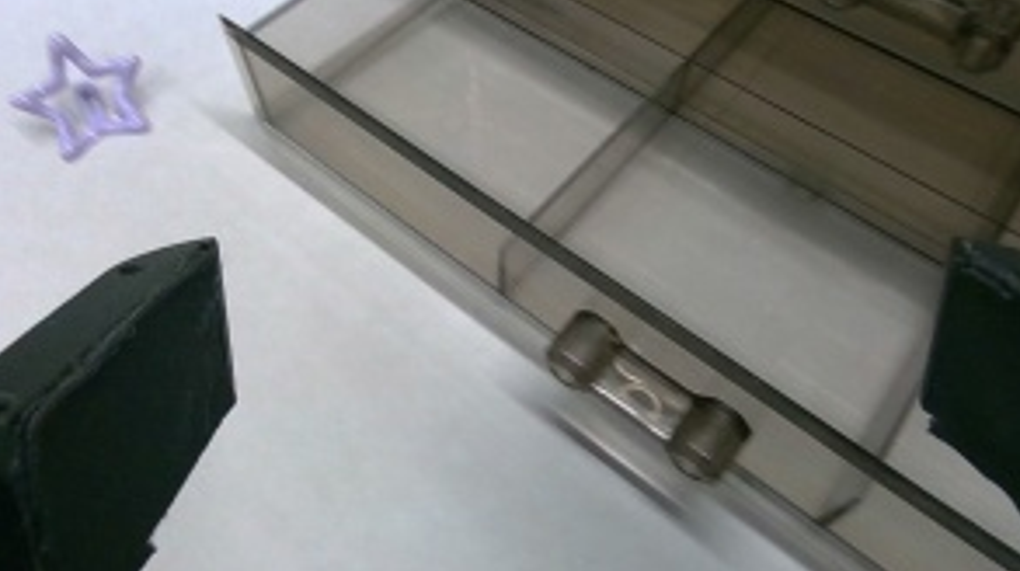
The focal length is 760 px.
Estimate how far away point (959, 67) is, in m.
0.139
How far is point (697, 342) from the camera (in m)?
0.119
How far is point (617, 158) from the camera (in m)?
0.180
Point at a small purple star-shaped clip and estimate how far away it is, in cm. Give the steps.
Pixel: (109, 116)
Edges: (30, 110), (137, 69)
Size in pixels = sqrt((137 - 30)**2 + (110 - 69)**2) = 115 px
Actual size ~ 2.6 cm
Distance from the camera = focal length * actual size / size in pixels = 760 * 2.6 / 115 = 17.2 cm
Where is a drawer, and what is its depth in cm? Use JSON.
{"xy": [496, 120], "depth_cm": 18.7}
